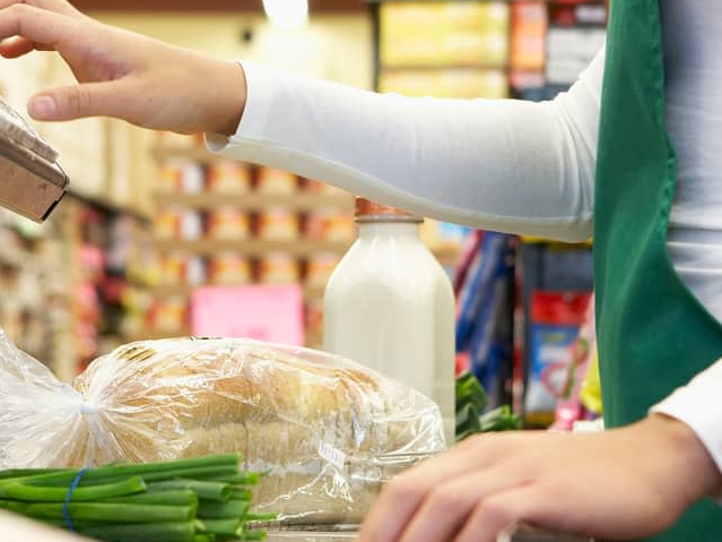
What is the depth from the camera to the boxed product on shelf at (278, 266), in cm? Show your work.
Opposite edges: (258, 270), (299, 270)
Physical span across the view: about 26.8 cm
Span in the image = 299 - 258 = 41 px
Focal length: about 1530 px
Depth = focal length * physical span / span in the image = 1530 * 26.8 / 41 = 1000.1 cm
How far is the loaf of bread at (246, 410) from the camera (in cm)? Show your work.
Opposite edges: (91, 364), (413, 463)
Physical span across the view: about 32.0 cm
Span in the image = sqrt((413 - 91)^2 + (463 - 364)^2) = 337 px
Depth = focal length * physical span / span in the image = 1530 * 32.0 / 337 = 145.3 cm
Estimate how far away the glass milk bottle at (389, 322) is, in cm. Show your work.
Opposite edges: (358, 201), (449, 443)
Physical span across the view: about 30.3 cm
Span in the image = sqrt((449 - 358)^2 + (443 - 201)^2) = 259 px
Depth = focal length * physical span / span in the image = 1530 * 30.3 / 259 = 179.0 cm
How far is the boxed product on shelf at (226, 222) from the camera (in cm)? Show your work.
Opposite edges: (208, 225), (250, 225)
Physical span across the view: about 26.8 cm
Span in the image = 250 - 208 = 42 px
Depth = focal length * physical span / span in the image = 1530 * 26.8 / 42 = 976.3 cm
